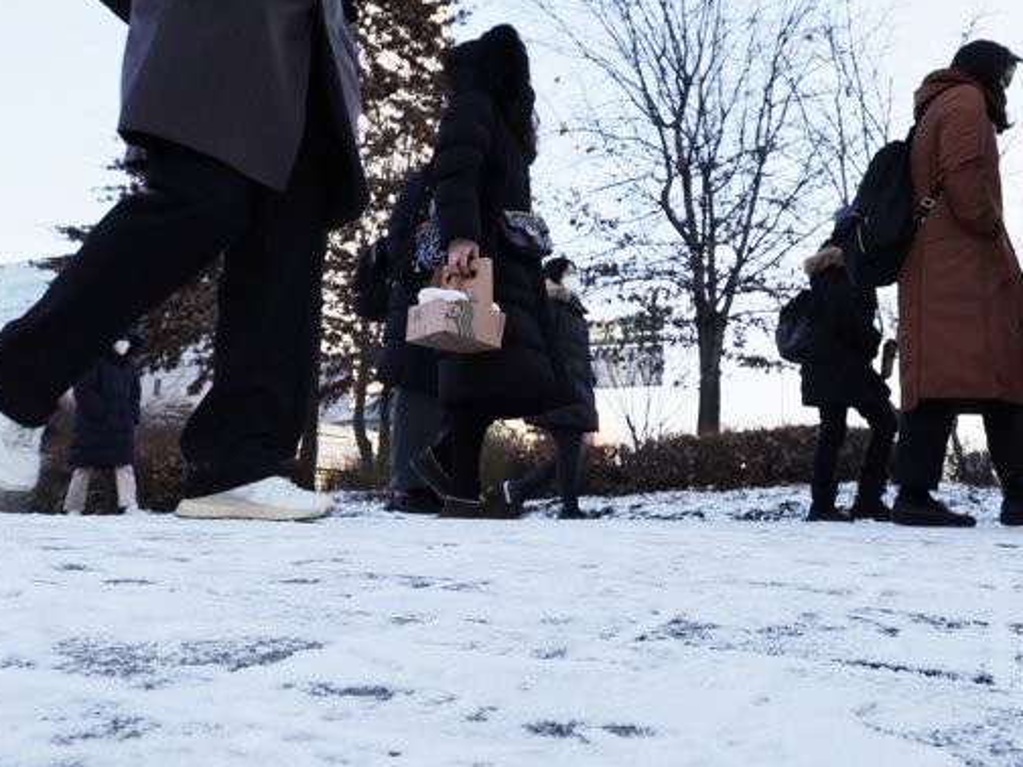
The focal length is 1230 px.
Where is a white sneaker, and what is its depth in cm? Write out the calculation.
Position in the image: (258, 502)
Opposite edges: (177, 506), (333, 500)
Size in pixels = sqrt((333 - 177)**2 + (506 - 500)**2) = 156 px
Physical size ~ 34.0 cm
Distance from the camera = focal length * physical size / size in pixels = 1230 * 34.0 / 156 = 268.1 cm
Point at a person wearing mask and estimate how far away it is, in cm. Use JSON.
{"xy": [222, 98], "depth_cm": 237.7}
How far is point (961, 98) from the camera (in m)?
3.54
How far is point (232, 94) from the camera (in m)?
2.39
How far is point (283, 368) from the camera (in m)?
2.64
